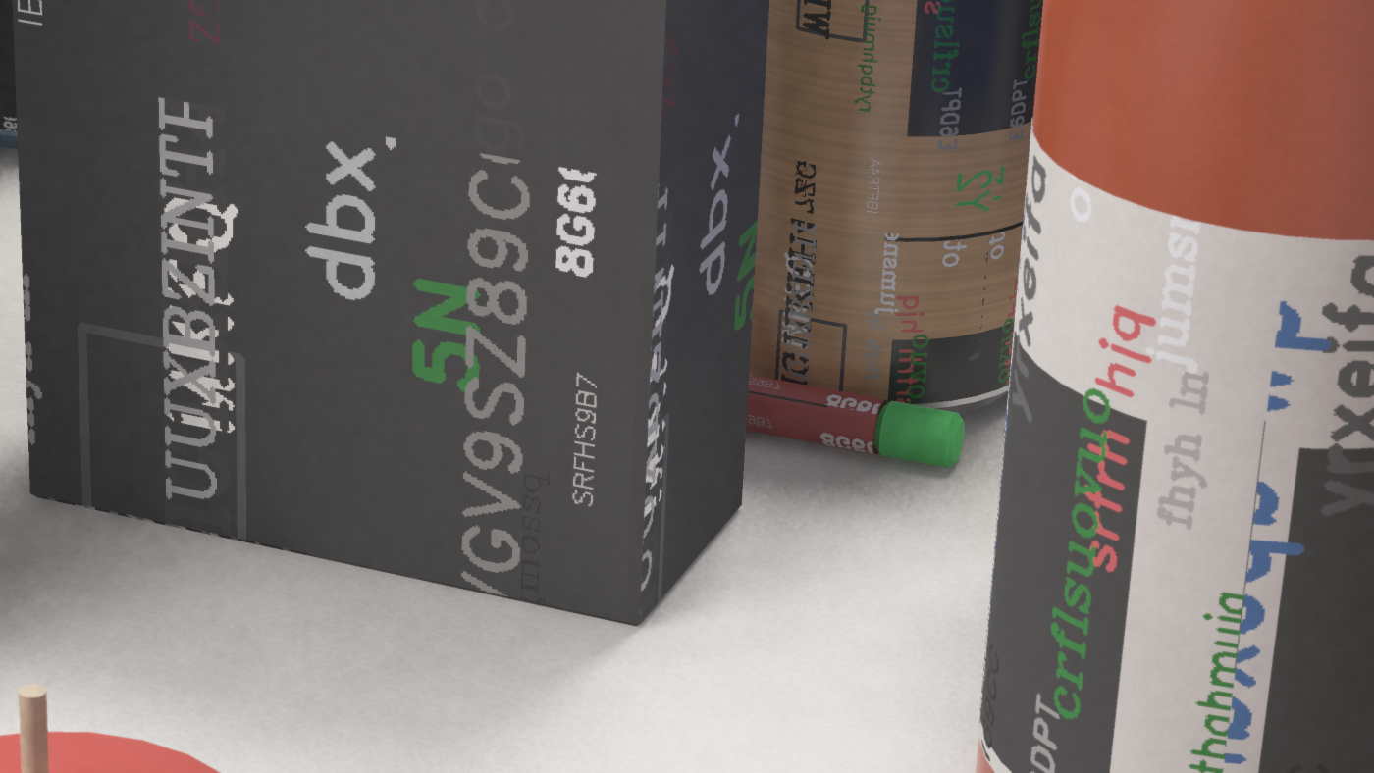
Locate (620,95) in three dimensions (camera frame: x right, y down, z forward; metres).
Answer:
(-0.008, -0.037, 0.448)

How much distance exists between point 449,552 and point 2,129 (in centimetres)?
18.7

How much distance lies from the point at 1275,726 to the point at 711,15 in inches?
5.00

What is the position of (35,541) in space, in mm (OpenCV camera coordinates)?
(-92, 22, 494)

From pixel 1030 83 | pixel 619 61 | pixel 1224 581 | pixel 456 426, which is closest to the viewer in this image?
pixel 1224 581

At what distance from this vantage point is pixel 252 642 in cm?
46.9

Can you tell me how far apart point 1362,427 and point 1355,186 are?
2.8 centimetres

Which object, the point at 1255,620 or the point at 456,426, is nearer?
the point at 1255,620

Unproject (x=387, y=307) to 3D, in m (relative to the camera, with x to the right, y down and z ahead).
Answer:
(-0.040, -0.011, 0.472)

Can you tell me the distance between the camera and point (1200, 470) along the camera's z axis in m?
0.379

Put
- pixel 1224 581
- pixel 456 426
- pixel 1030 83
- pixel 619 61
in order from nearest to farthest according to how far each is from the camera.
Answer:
1. pixel 1224 581
2. pixel 619 61
3. pixel 456 426
4. pixel 1030 83

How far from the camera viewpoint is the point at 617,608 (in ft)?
1.566

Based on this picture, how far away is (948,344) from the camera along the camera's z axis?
1.756ft

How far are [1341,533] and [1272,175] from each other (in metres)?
0.042

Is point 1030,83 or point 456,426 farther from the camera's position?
point 1030,83

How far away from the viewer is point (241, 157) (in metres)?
0.472

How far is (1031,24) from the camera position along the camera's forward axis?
521mm

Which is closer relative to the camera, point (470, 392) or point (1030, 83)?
point (470, 392)

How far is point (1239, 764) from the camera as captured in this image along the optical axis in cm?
39.2

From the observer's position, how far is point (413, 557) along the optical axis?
48.6 centimetres

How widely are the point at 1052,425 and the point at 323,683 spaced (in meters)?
0.117

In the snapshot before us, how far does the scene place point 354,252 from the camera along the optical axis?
1.545ft

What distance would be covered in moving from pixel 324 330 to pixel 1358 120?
6.59 inches
